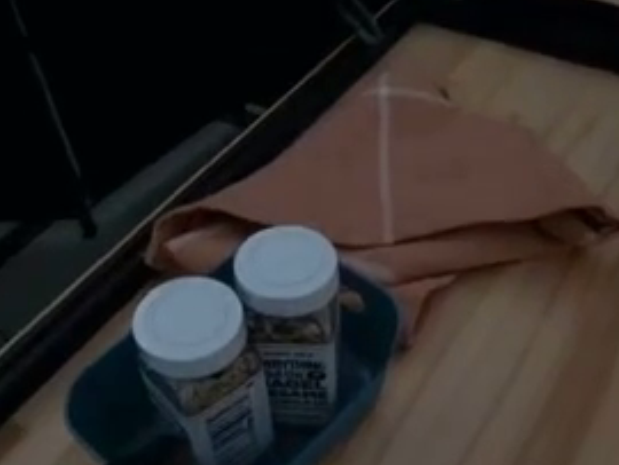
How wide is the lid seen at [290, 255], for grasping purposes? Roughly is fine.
4 centimeters.
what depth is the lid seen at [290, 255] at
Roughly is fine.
32 centimeters.
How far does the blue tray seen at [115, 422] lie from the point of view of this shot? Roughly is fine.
37 centimeters.
